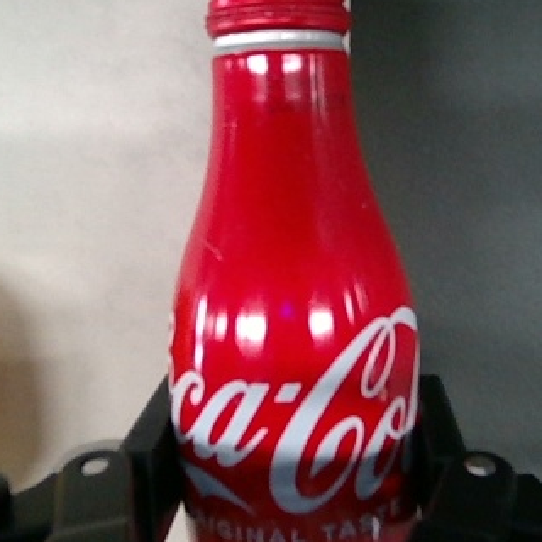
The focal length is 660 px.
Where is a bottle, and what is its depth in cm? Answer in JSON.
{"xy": [292, 376], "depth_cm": 10.9}
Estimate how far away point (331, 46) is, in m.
0.121
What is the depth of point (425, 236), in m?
0.188
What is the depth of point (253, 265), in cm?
11.3
